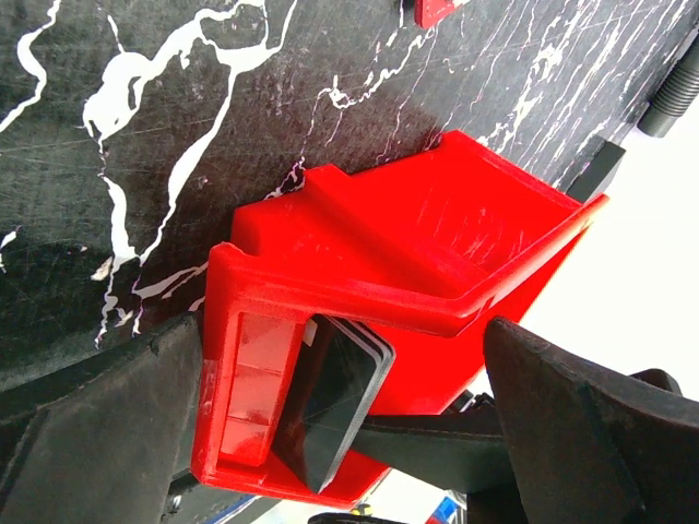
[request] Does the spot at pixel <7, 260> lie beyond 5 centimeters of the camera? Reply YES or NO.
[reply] YES
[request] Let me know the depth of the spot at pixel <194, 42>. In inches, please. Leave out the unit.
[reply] 4
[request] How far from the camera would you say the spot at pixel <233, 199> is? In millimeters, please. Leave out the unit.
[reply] 151
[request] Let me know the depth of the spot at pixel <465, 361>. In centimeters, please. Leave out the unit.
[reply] 26
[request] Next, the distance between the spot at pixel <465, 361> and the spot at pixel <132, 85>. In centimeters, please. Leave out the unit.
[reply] 22
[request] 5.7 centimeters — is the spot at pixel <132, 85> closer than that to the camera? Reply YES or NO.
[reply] NO
